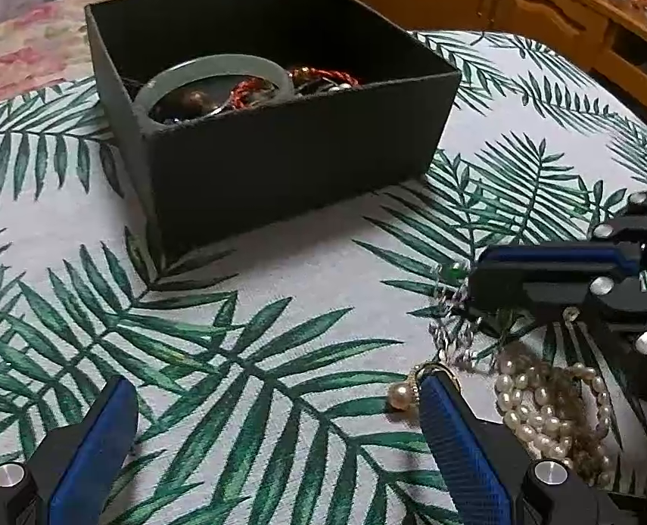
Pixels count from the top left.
does point (356, 73) sit closer to the lens than point (370, 97) does
(yes/no)
=> No
Can you estimate how far point (370, 97) is from point (328, 437)?
=> 4.4 inches
Estimate the distance from the camera to point (535, 259).
=> 5.8 inches
What's the camera depth reading for point (328, 437)?
=> 5.2 inches
Distance of point (586, 400) from the lens?
=> 6.0 inches
